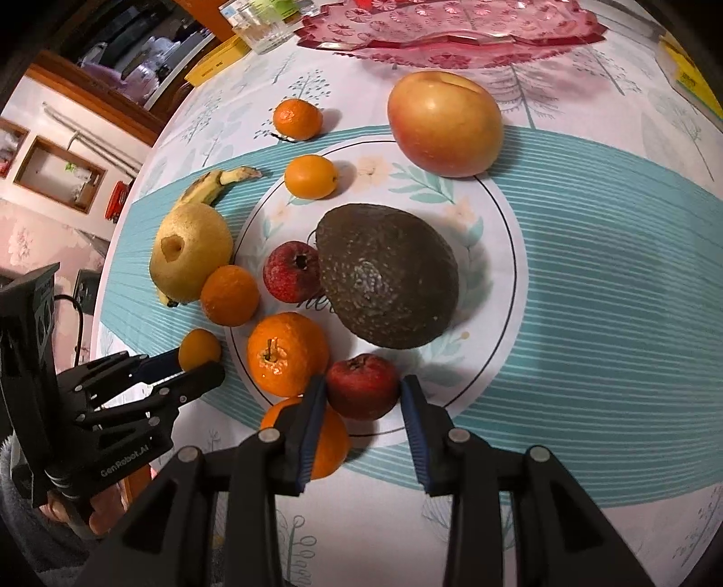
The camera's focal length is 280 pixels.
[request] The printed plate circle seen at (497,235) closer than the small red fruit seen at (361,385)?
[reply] Nope.
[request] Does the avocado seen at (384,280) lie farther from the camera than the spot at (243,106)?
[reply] Nope.
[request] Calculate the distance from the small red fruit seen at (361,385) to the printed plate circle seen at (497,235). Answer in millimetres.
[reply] 104 millimetres.
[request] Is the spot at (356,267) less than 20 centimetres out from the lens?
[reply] Yep.
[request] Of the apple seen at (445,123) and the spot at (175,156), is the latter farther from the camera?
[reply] Yep.
